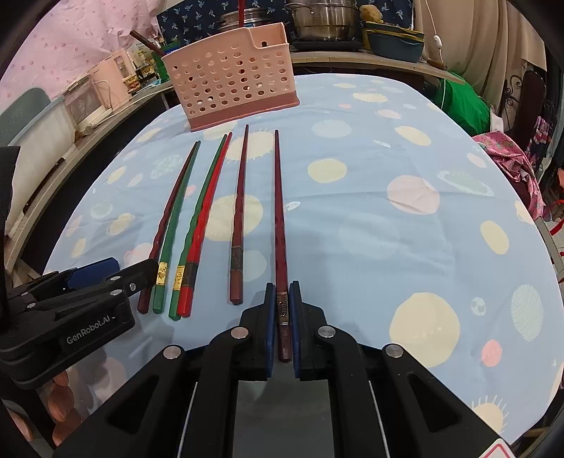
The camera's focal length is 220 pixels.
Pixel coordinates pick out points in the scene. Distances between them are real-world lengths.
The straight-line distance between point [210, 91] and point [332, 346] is 13.6 inches.
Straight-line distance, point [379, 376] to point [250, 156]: 8.8 inches.
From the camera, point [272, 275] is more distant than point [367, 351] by 2.8 inches.
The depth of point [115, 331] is 3.1 inches.
